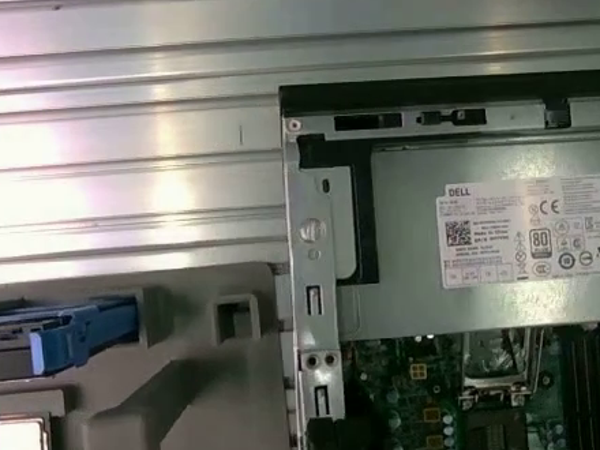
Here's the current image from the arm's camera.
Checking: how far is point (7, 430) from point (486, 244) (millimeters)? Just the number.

320

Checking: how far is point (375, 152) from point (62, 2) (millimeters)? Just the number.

293

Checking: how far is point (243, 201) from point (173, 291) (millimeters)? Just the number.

78

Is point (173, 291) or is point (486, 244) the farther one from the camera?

point (173, 291)

